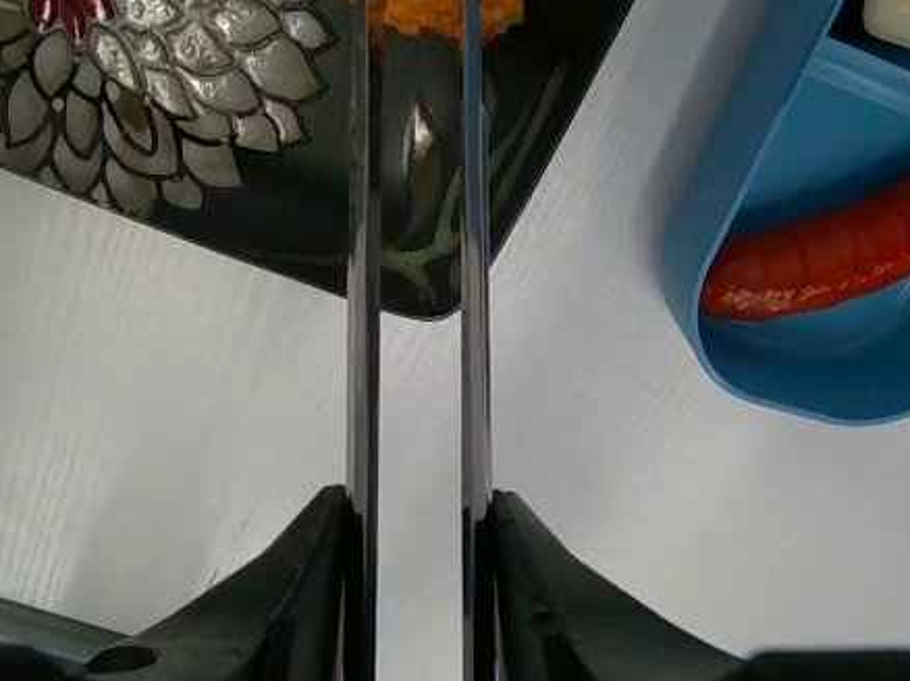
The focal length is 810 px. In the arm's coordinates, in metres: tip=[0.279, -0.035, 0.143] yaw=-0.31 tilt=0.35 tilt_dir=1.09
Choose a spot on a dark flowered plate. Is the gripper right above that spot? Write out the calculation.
Dark flowered plate: pixel (134, 55)
Spot straight below the gripper: (407, 289)
Error right in the image ≈ -0.074 m
Error up in the image ≈ 0.064 m
Image right, in the arm's axes = (cos(yaw), sin(yaw)) = (cos(-0.31), sin(-0.31)) = (0.952, -0.305)
Image up, in the arm's axes = (-sin(yaw), cos(yaw)) = (0.305, 0.952)
Move = error right × image right + error up × image up = -0.074 × (0.952, -0.305) + 0.064 × (0.305, 0.952) = (-0.051, 0.083) m
Goal = tip + move = (0.279, -0.035) + (-0.051, 0.083) = (0.228, 0.048) m
Distance to move = √((-0.051)² + 0.083²) = 0.097 m
Lined up (within 0.02 m)? 0.097 ≥ 0.02, so no
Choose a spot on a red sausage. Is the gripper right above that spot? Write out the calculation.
Red sausage: pixel (809, 264)
Spot straight below the gripper: (407, 289)
Error right in the image ≈ 0.120 m
Error up in the image ≈ 0.010 m
Image right, in the arm's axes = (cos(yaw), sin(yaw)) = (cos(-0.31), sin(-0.31)) = (0.952, -0.305)
Image up, in the arm's axes = (-sin(yaw), cos(yaw)) = (0.305, 0.952)
Move = error right × image right + error up × image up = 0.120 × (0.952, -0.305) + 0.010 × (0.305, 0.952) = (0.117, -0.027) m
Goal = tip + move = (0.279, -0.035) + (0.117, -0.027) = (0.396, -0.062) m
Distance to move = √(0.117² + (-0.027)²) = 0.120 m
Lined up (within 0.02 m)? 0.120 ≥ 0.02, so no
